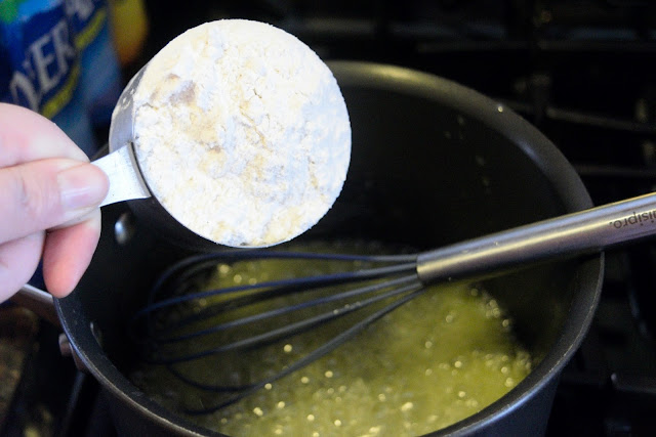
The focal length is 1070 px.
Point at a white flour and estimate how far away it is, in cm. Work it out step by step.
Position in the image: (241, 132)
Opposite edges: (183, 34), (300, 232)
Apparent size = √((300 - 183)² + (232 - 34)²) = 230 px
Real size ≈ 7.7 cm
Depth = focal length × real size / apparent size = 1070 × 7.7 / 230 = 35.8 cm
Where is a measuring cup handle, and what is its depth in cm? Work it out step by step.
Position in the image: (122, 176)
Opposite edges: (115, 150), (129, 199)
Apparent size = √((129 - 115)² + (199 - 150)²) = 51 px
Real size ≈ 1.6 cm
Depth = focal length × real size / apparent size = 1070 × 1.6 / 51 = 33.6 cm
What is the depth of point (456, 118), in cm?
42.5
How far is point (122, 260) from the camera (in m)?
0.419
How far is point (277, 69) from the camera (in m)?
0.362
